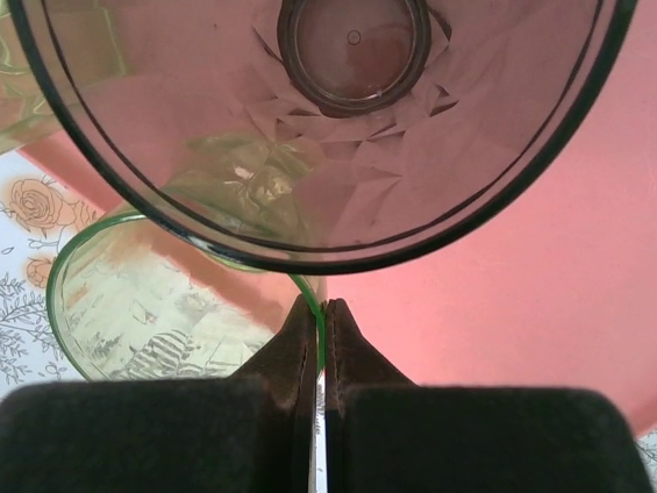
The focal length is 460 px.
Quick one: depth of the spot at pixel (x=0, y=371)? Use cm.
27.8 cm
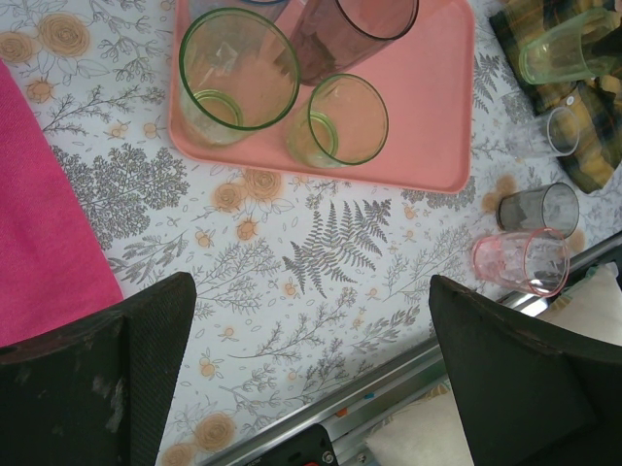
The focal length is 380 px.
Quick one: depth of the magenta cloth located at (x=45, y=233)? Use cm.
31.4 cm
